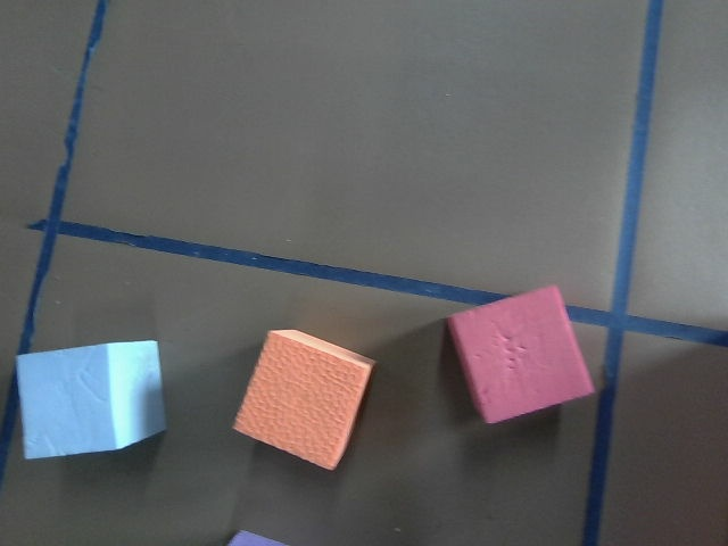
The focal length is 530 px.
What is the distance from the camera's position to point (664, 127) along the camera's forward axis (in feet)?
1.144

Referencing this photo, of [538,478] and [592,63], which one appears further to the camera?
[592,63]

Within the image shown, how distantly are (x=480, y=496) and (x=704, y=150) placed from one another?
26.9cm

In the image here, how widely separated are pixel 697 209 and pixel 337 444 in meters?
0.274

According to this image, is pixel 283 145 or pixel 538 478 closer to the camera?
pixel 538 478

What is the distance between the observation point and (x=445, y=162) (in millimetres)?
361

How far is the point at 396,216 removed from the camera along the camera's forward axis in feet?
1.183

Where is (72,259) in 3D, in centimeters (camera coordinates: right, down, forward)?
(-21.2, -0.8, 38.1)

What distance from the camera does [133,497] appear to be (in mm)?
360

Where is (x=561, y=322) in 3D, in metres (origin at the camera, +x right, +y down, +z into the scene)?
(0.107, 0.028, 0.288)

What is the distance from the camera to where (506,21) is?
366 mm

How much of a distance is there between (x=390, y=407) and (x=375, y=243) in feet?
0.362

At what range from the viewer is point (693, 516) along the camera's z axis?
1.062 feet

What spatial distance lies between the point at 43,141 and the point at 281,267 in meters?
0.207

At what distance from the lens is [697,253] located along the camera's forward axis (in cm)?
33.9

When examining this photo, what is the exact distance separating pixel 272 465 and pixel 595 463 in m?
0.209

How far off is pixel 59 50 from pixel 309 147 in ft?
0.692

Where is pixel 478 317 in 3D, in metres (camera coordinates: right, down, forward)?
(0.063, 0.026, 0.293)

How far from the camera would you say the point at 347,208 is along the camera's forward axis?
1.196 feet

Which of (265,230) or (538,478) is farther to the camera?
(265,230)

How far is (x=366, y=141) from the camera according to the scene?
1.207ft
